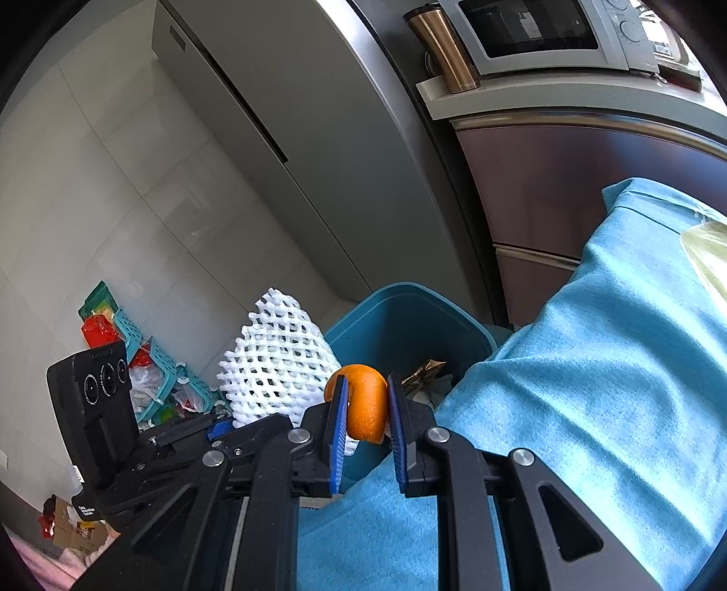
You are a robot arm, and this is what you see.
**camera to pixel [570, 213] distance pls**
About 404 millimeters.

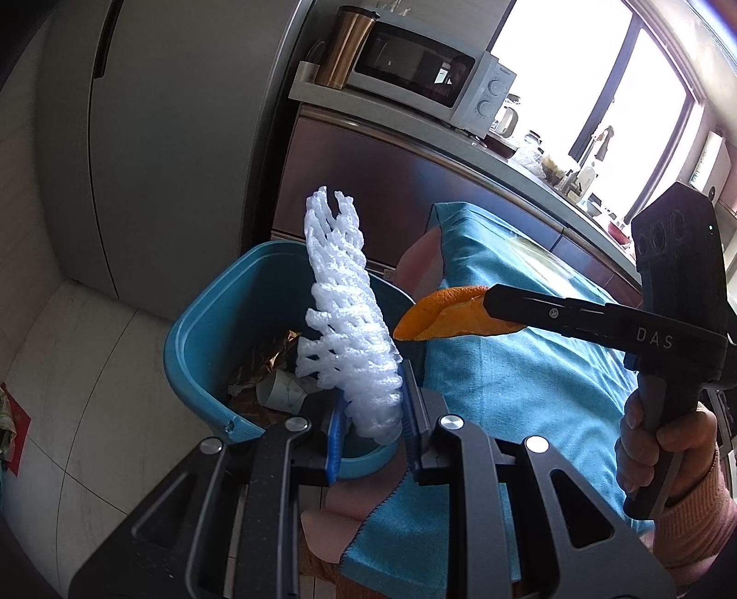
**camera to pixel [476, 246] distance pls**
About 310 millimeters.

